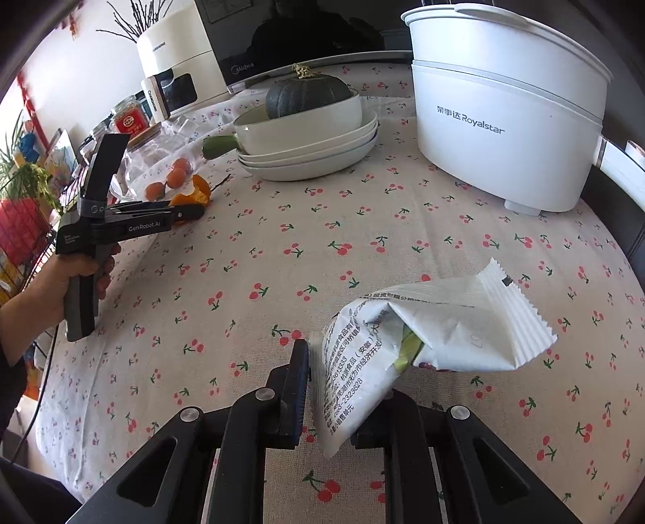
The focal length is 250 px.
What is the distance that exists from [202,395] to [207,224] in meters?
0.184

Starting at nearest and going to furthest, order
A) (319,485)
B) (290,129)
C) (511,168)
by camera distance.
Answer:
(319,485) < (511,168) < (290,129)

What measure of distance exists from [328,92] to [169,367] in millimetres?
288

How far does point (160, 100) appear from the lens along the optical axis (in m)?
0.309

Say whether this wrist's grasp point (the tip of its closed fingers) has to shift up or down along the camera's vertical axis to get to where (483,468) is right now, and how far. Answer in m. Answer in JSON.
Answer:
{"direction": "down", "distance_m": 0.016}

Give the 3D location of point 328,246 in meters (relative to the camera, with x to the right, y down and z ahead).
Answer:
(0.003, -0.027, 0.180)

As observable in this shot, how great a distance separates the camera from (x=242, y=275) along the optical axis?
0.599 ft

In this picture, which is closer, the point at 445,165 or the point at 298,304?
the point at 298,304

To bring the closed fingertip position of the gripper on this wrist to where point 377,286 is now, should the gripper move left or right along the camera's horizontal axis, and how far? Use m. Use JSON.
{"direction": "right", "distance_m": 0.032}

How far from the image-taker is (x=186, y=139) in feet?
1.217

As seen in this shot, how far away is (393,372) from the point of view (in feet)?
0.189

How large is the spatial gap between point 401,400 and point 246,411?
0.163ft

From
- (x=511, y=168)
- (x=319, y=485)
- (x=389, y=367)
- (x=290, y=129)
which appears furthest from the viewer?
(x=290, y=129)

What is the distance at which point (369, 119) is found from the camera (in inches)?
9.05

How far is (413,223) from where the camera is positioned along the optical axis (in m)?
0.181

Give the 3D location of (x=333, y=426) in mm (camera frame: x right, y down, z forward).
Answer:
(3, 45, 70)

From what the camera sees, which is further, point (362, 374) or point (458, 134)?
point (458, 134)

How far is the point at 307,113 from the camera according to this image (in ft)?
0.614

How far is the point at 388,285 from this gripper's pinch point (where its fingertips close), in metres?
0.056

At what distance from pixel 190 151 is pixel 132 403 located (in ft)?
1.446

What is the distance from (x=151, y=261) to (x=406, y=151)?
328mm

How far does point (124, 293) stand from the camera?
213 mm

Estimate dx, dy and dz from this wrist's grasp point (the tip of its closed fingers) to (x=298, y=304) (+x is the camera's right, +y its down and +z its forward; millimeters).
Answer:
(-17, -24, 25)

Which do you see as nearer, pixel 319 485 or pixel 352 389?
pixel 352 389

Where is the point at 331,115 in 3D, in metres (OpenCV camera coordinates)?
(0.007, -0.158, 0.195)

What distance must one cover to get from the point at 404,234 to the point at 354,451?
0.146 metres

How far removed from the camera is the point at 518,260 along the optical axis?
0.141 meters
